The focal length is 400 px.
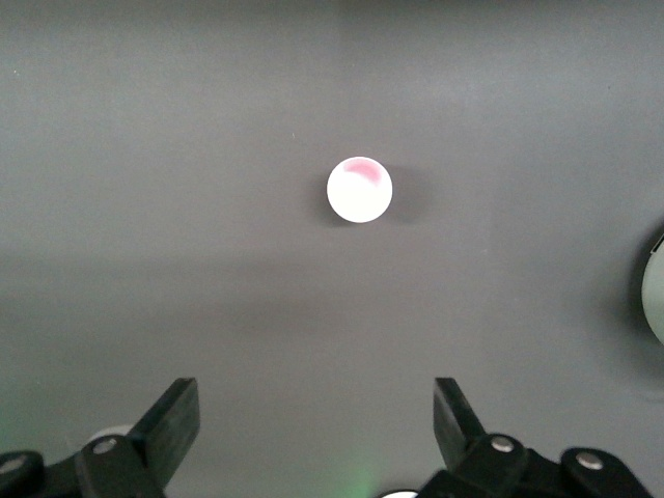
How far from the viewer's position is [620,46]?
48.4cm

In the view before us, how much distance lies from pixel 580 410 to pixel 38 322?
0.871 metres

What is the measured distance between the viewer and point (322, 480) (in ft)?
2.247

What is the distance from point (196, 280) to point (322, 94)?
0.326 metres

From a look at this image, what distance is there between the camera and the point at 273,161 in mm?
554

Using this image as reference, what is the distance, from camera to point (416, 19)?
0.495m

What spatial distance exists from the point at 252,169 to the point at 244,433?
437 mm

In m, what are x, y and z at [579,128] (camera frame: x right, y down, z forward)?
(0.314, -0.157, 0.511)

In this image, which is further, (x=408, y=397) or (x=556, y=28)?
(x=408, y=397)

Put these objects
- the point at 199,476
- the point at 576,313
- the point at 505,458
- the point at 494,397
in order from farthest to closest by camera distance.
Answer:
1. the point at 199,476
2. the point at 494,397
3. the point at 576,313
4. the point at 505,458

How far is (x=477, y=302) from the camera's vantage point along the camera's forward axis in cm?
58.2

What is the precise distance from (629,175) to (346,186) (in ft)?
1.220

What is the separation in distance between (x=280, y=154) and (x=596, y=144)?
1.358ft

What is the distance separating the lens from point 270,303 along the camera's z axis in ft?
1.993

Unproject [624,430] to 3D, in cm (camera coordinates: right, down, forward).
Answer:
(44.7, 27.7, 61.4)

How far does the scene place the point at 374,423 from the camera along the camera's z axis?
64.7 centimetres

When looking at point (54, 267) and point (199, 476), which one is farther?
point (199, 476)

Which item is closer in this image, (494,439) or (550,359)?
(494,439)

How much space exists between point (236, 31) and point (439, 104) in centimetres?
27.9

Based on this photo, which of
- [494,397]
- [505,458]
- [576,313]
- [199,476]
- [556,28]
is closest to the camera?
[505,458]

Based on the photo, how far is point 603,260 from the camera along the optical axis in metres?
0.551

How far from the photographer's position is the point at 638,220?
53.4cm

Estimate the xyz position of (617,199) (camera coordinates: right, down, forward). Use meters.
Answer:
(0.377, -0.068, 0.529)
